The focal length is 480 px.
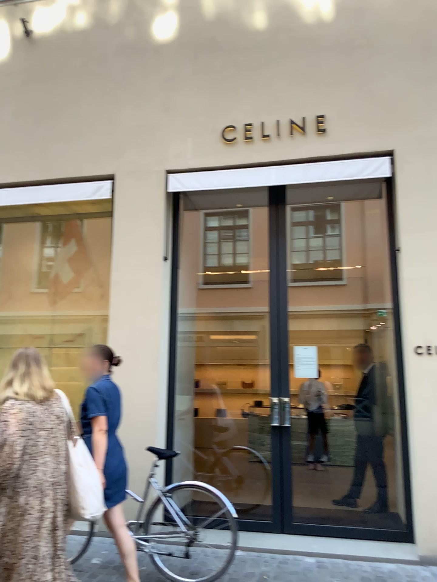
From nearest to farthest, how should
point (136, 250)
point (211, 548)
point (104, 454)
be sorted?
1. point (104, 454)
2. point (211, 548)
3. point (136, 250)

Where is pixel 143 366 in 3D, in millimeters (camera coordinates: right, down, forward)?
(-726, 733, 4625)

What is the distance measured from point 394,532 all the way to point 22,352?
3394 millimetres

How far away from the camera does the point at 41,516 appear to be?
2447mm

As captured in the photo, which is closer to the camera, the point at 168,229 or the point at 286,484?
the point at 286,484

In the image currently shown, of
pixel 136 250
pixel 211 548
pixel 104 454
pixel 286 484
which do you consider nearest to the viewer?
pixel 104 454

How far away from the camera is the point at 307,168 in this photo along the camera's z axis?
462 centimetres

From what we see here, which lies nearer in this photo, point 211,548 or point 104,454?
point 104,454

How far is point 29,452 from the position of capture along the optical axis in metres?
2.46

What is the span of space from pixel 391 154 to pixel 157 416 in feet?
10.8

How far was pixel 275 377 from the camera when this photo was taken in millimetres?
4645

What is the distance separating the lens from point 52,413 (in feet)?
8.52

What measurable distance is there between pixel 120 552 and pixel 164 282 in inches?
94.6

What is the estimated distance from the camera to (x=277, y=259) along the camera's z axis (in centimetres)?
480

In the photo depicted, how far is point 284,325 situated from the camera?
15.5 ft

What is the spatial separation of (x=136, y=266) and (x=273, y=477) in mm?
2396

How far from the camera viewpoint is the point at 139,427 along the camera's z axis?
15.0ft

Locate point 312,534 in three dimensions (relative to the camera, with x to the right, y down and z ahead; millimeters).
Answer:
(805, 2137, 4223)

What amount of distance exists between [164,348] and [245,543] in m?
1.84

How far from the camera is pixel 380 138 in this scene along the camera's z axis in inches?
186

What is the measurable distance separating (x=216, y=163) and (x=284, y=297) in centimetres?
151

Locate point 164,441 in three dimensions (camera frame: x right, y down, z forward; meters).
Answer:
(-0.52, 1.41, 4.51)
